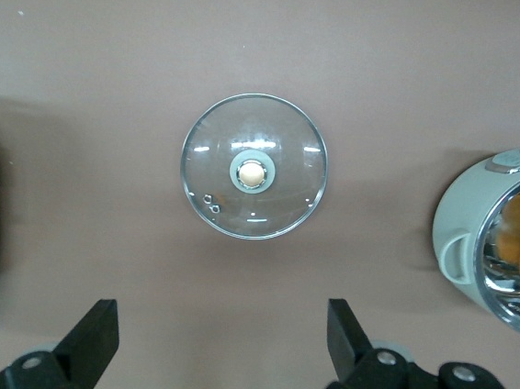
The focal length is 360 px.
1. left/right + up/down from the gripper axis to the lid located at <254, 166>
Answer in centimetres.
2 centimetres to the right, then 4 centimetres up
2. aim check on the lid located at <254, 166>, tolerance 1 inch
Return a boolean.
False
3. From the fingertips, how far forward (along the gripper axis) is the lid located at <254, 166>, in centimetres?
40 centimetres
